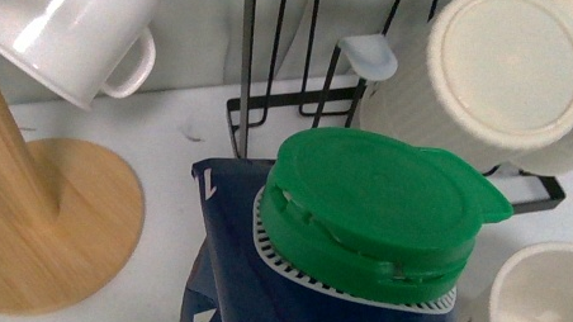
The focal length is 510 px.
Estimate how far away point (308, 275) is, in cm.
6.9
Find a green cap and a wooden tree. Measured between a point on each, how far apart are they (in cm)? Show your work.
Green cap: pixel (372, 199), depth: about 7.1 cm
Wooden tree: pixel (36, 230), depth: about 30.8 cm
Offset across the image: about 15.5 cm
Depth offset = 30.8 - 7.1 = 23.7 cm
Distance = sqrt(offset across the image^2 + depth offset^2) = sqrt(15.5^2 + 23.7^2) = 28.3 cm
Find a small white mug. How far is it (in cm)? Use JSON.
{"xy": [66, 5], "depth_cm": 21.8}
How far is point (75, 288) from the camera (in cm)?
28.9
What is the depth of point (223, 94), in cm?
40.1
